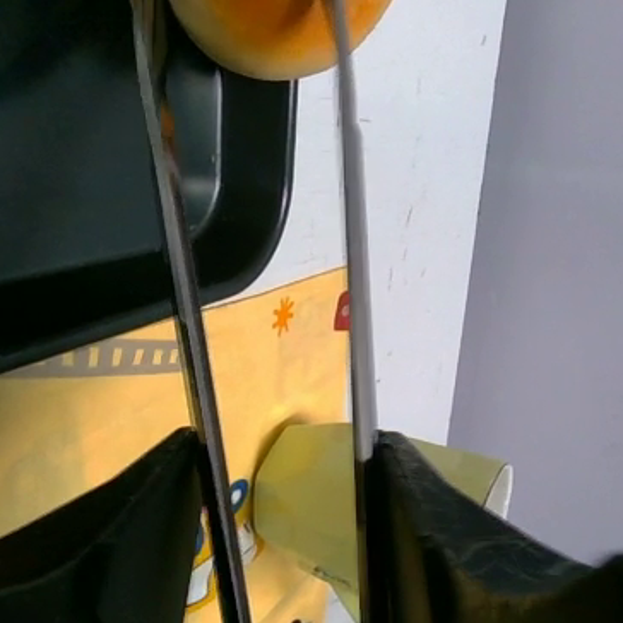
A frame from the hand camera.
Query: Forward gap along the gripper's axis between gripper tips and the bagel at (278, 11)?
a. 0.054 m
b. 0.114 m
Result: b
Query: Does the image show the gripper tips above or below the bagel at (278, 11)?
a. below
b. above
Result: a
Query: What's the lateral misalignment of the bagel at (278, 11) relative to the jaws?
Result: Left: 0.005 m
